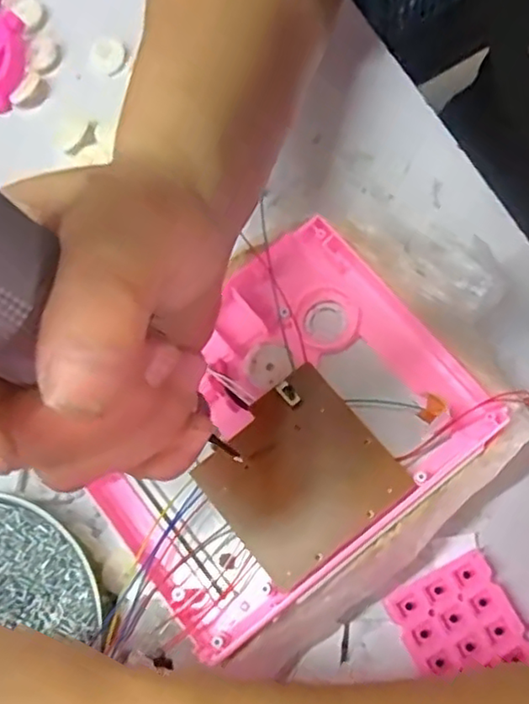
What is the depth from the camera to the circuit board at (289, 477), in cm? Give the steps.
Edges: (232, 531), (365, 423)
True size parallel to the image plane ≈ 7.4 cm
Size in pixels = √((365 - 232)² + (531 - 423)²) = 171 px
Focal length ≈ 630 px
Distance from the camera = focal length · true size / size in pixels = 630 · 7.4 / 171 = 27.3 cm
